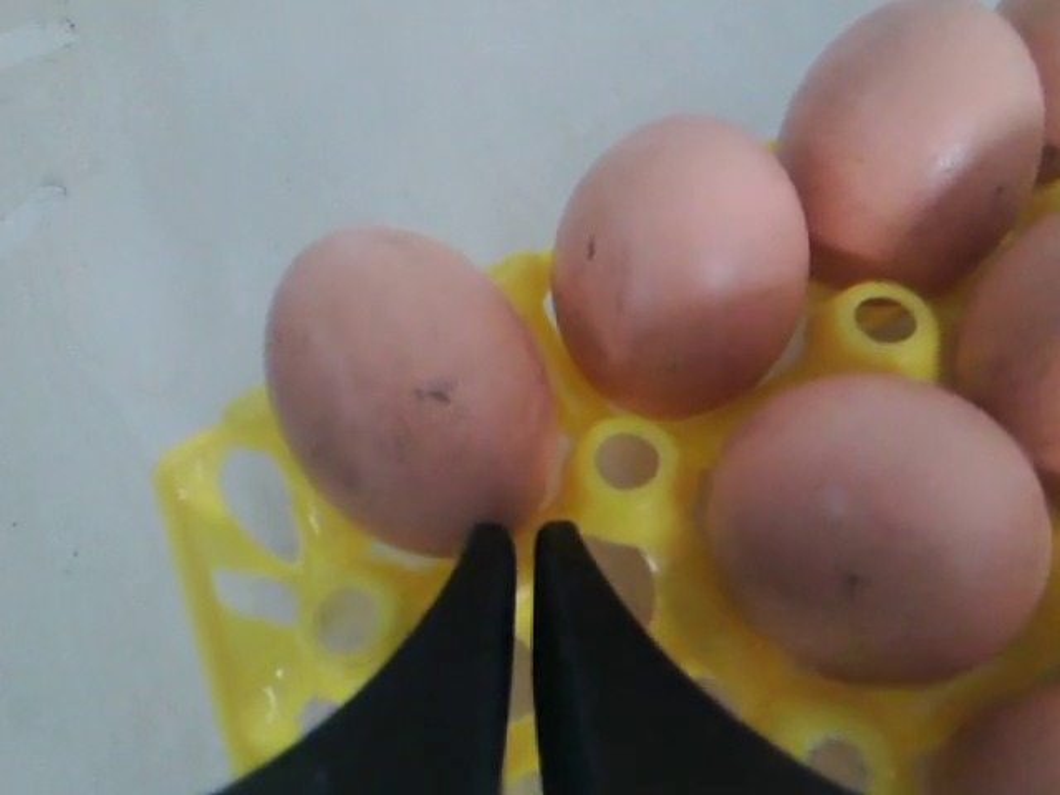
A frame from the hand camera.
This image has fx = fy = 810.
Query: I need the width of the egg located at (406,390).
(A) 4.0 centimetres
(B) 1.8 centimetres
Result: A
